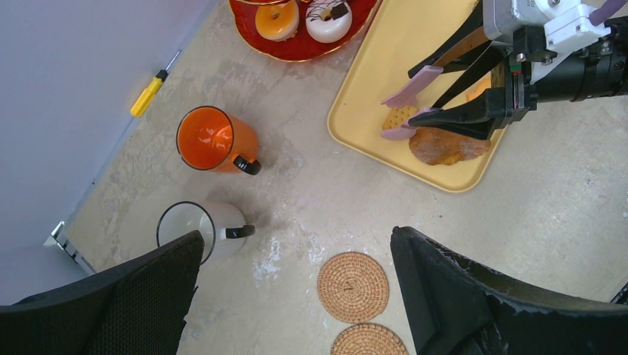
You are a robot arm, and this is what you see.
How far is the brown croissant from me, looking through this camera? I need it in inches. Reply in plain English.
About 16.0 in.

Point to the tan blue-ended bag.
I can't tell, because I don't see any tan blue-ended bag.

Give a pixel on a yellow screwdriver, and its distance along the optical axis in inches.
x=153, y=92, 21.8 in

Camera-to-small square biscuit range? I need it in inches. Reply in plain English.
17.1 in, roughly.

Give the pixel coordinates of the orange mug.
x=215, y=140

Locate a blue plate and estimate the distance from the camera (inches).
I'd need a view that shows the blue plate, and this one doesn't.

